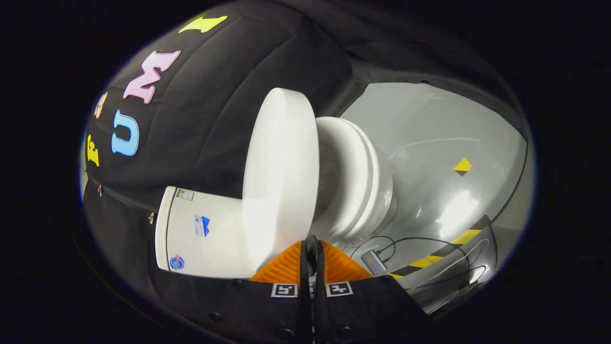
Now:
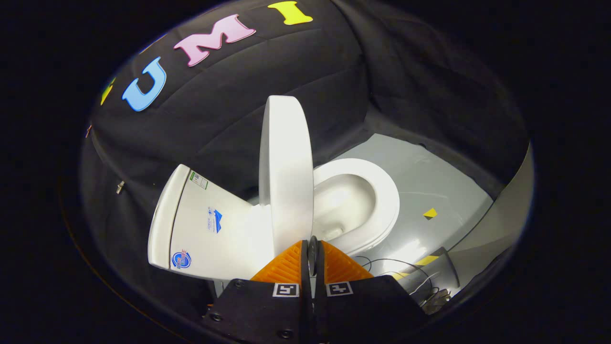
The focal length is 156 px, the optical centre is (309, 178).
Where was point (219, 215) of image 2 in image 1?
[207, 219]
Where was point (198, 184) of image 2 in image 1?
[184, 198]
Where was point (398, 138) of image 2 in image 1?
[397, 82]
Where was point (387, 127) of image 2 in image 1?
[379, 74]
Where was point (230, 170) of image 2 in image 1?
[234, 170]
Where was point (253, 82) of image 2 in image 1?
[206, 88]
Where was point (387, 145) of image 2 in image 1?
[387, 92]
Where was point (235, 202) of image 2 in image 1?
[224, 203]
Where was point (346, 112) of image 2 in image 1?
[323, 73]
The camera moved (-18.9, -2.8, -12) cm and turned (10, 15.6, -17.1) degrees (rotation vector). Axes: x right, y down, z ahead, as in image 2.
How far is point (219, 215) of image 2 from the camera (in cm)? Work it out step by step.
Match in image 1: (207, 219)
Lens distortion: too large to triangulate
Estimated depth ~ 38.6 cm
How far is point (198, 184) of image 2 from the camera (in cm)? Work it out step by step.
Match in image 1: (184, 198)
Lens distortion: too large to triangulate
Estimated depth ~ 37.1 cm
